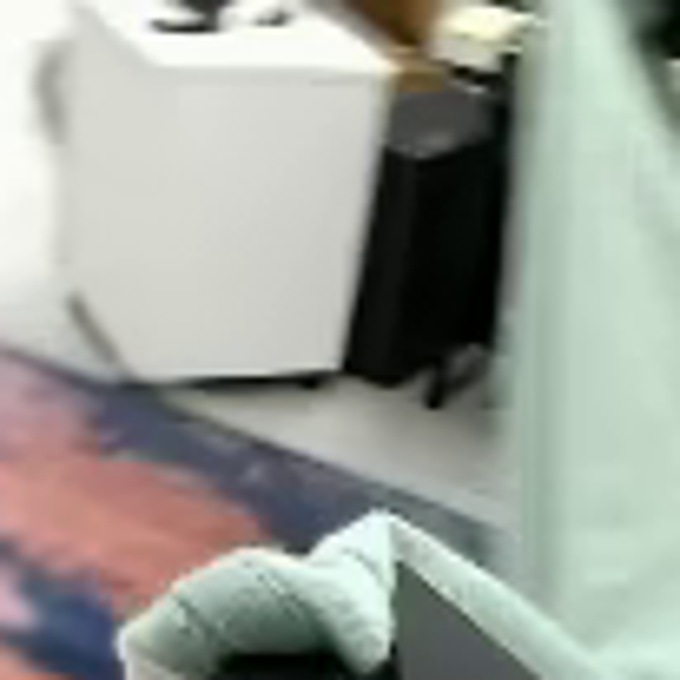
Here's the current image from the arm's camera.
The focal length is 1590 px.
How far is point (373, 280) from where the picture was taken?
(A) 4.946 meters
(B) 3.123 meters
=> B
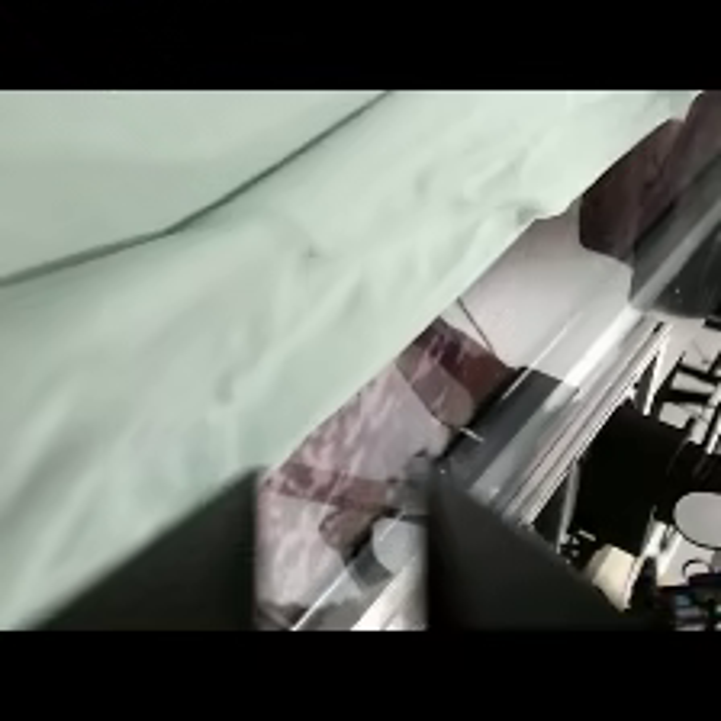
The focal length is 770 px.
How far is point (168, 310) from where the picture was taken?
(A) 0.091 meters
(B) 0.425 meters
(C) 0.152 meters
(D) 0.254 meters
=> D
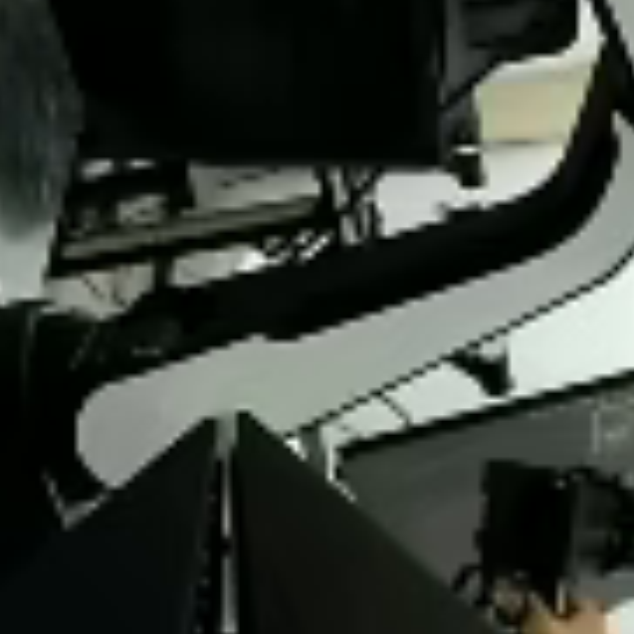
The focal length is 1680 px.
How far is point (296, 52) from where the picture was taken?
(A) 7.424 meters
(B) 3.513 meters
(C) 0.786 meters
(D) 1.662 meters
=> D
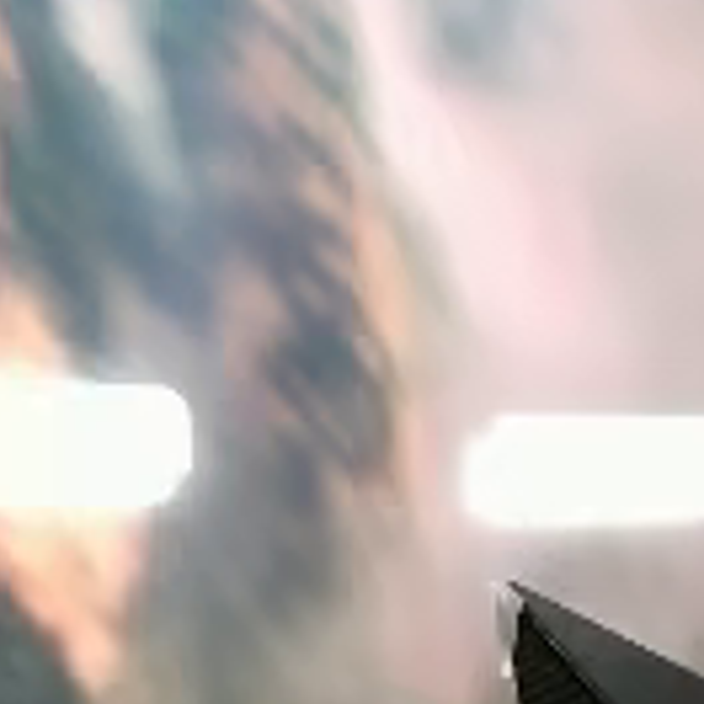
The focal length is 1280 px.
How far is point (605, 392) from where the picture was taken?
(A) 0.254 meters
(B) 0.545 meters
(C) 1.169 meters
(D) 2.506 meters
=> B
